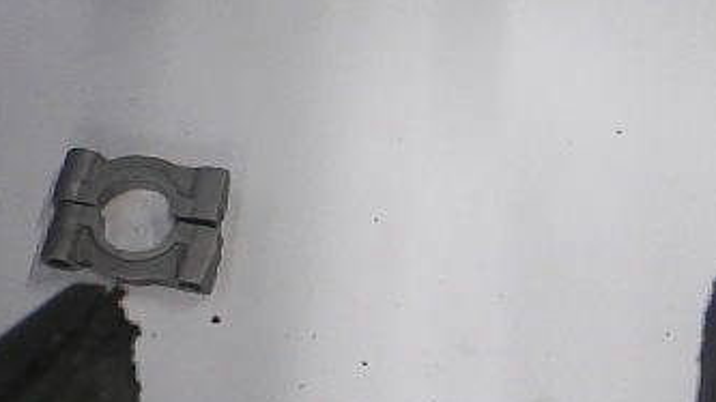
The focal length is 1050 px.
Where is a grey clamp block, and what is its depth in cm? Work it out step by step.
Location: (181, 261)
Edges: (55, 206), (221, 233)
Apparent size = sqrt((221 - 55)**2 + (233 - 206)**2) = 168 px
Physical size ~ 5.3 cm
Distance from the camera = focal length * physical size / apparent size = 1050 * 5.3 / 168 = 33.1 cm
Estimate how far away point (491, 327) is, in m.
0.337
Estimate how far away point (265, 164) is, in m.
0.358
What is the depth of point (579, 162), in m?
0.369
